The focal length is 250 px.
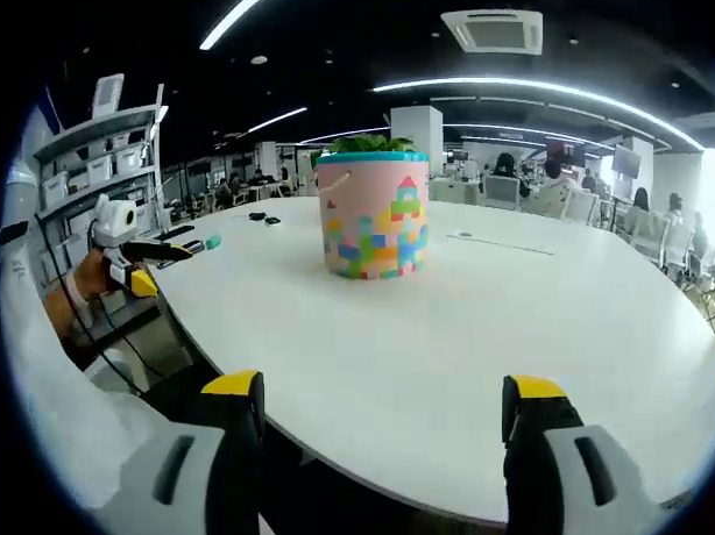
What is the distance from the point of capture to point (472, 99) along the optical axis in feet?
13.033

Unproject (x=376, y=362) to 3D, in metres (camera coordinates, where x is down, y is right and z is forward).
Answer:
(0.091, 0.018, 0.223)

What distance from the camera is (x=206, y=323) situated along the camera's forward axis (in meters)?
0.292

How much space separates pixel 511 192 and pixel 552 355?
8.923 ft

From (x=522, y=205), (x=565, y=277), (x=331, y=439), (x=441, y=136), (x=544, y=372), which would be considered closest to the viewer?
(x=331, y=439)

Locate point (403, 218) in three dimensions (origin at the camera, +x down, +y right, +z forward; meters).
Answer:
(-0.075, 0.069, 0.362)

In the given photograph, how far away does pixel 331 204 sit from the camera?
1.232 ft

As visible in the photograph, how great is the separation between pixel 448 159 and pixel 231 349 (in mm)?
6620

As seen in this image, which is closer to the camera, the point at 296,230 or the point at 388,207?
the point at 388,207

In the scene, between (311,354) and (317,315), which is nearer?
(311,354)

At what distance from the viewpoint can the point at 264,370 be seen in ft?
0.712

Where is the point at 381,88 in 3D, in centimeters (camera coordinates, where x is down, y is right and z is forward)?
(-335.0, 38.2, 367.8)

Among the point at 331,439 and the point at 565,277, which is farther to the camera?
the point at 565,277

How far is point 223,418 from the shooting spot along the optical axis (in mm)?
65

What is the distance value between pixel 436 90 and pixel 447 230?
4.959m

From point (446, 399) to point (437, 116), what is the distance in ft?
21.370

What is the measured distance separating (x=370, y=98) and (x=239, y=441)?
18.099 ft

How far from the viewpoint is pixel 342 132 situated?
5.491m

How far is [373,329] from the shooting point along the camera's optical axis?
0.892 feet

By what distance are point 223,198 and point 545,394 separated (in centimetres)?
687.0

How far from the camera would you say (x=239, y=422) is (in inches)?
2.55

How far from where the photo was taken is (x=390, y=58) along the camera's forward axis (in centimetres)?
252.9

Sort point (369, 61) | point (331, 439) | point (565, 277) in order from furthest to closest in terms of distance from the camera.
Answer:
point (369, 61) > point (565, 277) > point (331, 439)
